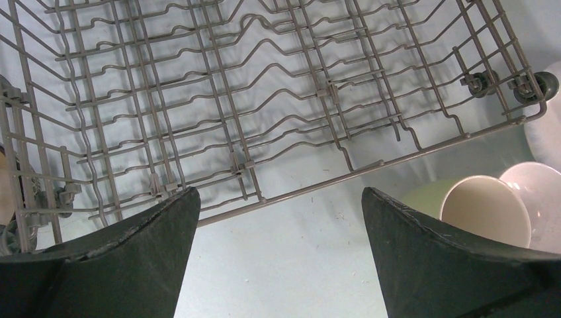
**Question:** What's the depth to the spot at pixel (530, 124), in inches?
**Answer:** The depth is 12.7 in.

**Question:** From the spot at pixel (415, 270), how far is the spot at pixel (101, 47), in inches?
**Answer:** Roughly 14.6 in.

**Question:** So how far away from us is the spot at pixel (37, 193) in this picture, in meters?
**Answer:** It's roughly 0.245 m from the lens.

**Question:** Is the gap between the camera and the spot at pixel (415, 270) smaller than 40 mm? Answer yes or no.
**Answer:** No

